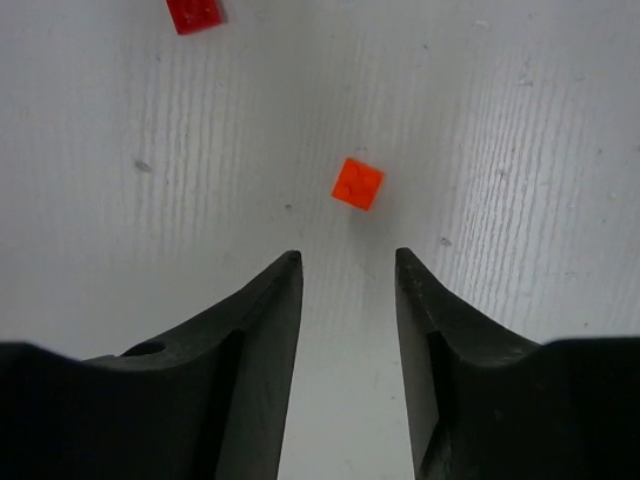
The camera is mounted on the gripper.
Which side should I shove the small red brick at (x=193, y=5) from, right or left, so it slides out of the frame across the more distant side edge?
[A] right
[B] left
B
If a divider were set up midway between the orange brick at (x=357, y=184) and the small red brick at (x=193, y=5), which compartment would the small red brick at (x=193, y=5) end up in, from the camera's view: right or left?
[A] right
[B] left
B
